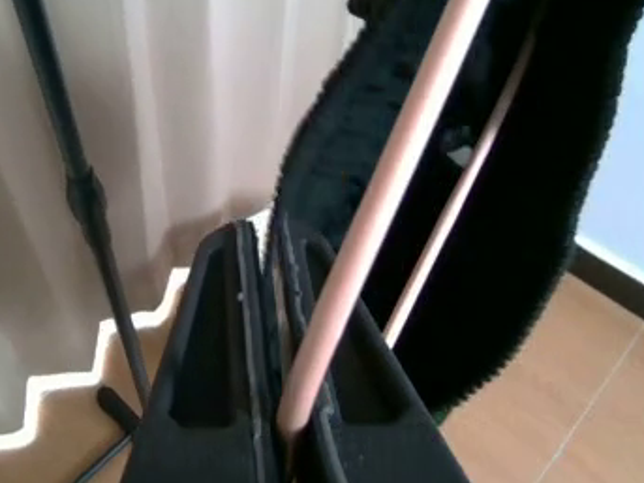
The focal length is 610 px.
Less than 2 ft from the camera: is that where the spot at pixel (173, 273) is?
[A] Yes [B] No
B
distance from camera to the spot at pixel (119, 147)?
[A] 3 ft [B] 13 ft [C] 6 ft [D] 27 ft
A
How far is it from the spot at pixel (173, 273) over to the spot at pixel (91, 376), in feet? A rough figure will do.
1 ft
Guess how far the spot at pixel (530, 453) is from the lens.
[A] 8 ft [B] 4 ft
B
